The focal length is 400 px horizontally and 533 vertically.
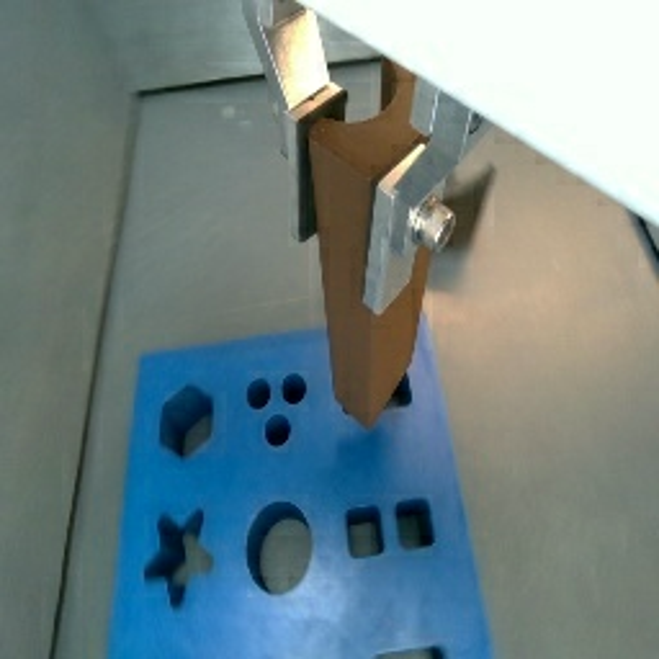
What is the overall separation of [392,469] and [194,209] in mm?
302

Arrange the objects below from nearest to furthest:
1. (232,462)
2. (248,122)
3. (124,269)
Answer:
(232,462) → (124,269) → (248,122)

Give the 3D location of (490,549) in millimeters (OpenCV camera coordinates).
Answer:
(126, 122, 299)

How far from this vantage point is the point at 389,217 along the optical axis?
0.122m

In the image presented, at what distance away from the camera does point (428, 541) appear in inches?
10.90

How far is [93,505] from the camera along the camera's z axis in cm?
32.6

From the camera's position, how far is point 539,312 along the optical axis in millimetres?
370

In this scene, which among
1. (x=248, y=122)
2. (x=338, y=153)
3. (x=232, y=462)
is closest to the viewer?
(x=338, y=153)

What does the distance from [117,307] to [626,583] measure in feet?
1.512

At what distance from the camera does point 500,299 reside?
14.86 inches

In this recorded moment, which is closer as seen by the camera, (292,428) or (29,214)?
(292,428)

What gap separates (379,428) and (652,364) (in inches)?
10.02

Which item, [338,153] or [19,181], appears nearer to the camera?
[338,153]

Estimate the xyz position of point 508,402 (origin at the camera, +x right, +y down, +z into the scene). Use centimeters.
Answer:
(15.8, 4.5, 34.0)

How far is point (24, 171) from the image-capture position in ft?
1.185

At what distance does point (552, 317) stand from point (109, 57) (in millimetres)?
547

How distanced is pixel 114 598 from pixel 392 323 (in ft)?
0.723

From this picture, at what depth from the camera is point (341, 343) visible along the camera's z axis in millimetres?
201

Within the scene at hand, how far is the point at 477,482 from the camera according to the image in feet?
1.042

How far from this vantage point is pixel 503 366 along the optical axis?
352 mm

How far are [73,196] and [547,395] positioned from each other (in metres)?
0.465

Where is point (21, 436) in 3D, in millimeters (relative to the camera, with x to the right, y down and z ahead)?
(-230, 60, 306)

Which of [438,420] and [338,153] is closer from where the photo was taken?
[338,153]
